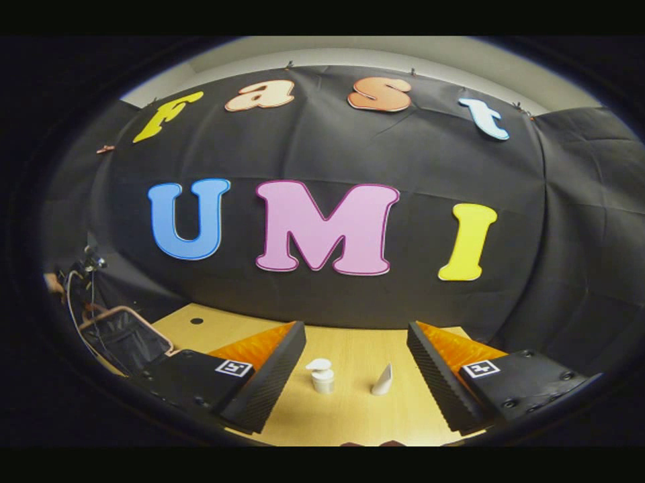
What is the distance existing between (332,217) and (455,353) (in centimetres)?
48.8

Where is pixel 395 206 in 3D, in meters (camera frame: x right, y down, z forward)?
(0.191, -0.108, 0.535)

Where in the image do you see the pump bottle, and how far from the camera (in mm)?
(322, 376), 365 mm

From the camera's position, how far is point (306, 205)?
54.1 centimetres

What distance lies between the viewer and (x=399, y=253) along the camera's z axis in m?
0.566

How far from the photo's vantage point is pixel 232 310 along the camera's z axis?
2.341 feet

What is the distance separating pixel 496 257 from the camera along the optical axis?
55.4 centimetres

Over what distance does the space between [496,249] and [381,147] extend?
0.543m

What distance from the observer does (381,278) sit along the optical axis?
0.591 meters

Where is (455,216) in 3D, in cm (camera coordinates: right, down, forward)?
(38.4, -8.7, 52.9)

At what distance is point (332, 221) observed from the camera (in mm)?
547

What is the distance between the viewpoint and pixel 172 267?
0.612 m

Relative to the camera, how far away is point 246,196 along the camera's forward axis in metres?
0.540

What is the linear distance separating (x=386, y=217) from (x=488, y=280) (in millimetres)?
478

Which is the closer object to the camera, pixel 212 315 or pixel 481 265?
pixel 481 265

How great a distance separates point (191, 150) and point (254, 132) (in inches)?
8.31

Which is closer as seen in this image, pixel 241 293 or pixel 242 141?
pixel 242 141
